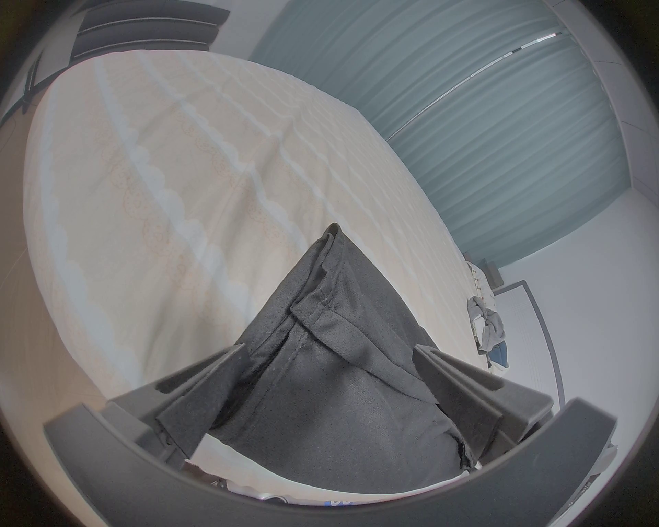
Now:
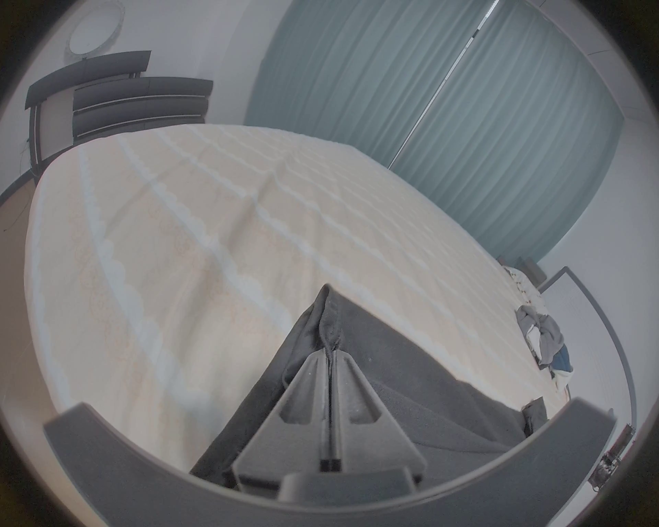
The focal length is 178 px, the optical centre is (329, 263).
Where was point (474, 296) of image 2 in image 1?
[436, 272]
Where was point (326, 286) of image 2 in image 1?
[335, 225]
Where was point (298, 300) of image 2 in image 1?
[312, 230]
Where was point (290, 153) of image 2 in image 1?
[304, 103]
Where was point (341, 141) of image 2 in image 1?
[347, 101]
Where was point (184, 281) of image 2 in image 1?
[224, 195]
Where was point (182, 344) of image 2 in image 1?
[225, 244]
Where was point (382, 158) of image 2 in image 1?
[382, 129]
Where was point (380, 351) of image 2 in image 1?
[367, 281]
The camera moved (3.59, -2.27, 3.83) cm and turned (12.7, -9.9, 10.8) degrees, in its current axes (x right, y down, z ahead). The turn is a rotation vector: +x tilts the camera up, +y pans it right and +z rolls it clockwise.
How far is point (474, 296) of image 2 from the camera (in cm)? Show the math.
In image 1: (436, 272)
Lens distortion: too large to triangulate
Estimated depth: about 32.2 cm
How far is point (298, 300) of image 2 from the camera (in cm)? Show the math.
In image 1: (312, 230)
Lens distortion: small
Without the rotation = (312, 230) rotated by (-12.7, 9.9, -10.8) degrees = (341, 271)
Disparity in x = 341 - 298 = 43 px
Pixels from centre = 341 - 329 = 12 px
Depth = (focal length * move right - pixels from centre * move ahead) / disparity = (178 * 3.59 - 12 * 3.83) / 43 = (639.02 - 45.96) / 43 = 593.06 / 43 = 13.8 cm
